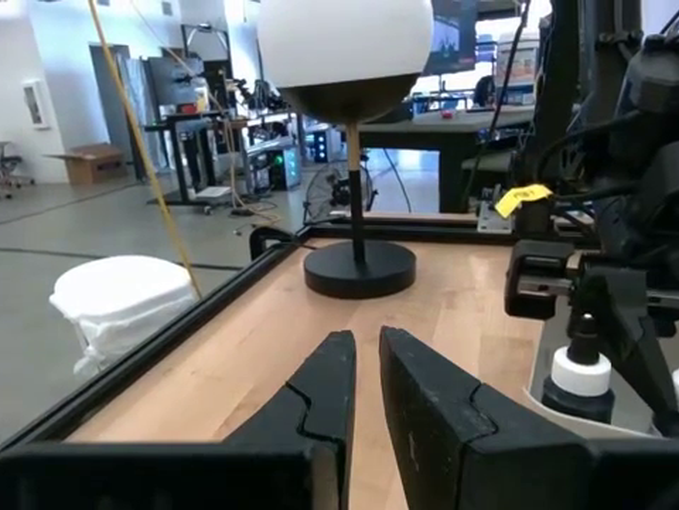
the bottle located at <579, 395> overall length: 5.7 centimeters
